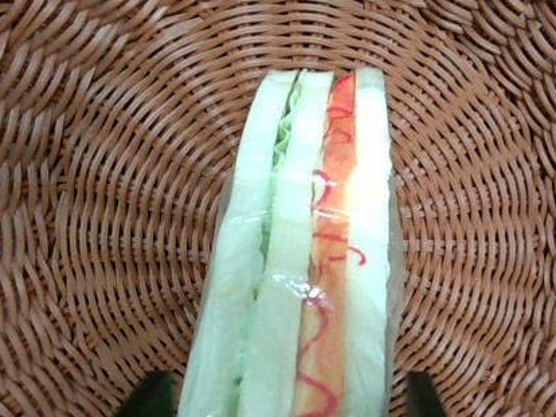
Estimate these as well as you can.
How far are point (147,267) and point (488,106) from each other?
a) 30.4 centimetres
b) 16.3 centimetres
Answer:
b
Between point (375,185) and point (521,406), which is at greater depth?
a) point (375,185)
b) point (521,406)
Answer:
b
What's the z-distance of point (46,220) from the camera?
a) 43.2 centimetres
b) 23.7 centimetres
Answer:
b
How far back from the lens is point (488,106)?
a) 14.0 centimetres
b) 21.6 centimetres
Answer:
b
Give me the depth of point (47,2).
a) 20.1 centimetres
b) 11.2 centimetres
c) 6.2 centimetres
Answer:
a
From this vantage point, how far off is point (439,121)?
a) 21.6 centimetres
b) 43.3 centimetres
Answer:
a
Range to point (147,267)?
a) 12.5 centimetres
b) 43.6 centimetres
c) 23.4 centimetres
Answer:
c
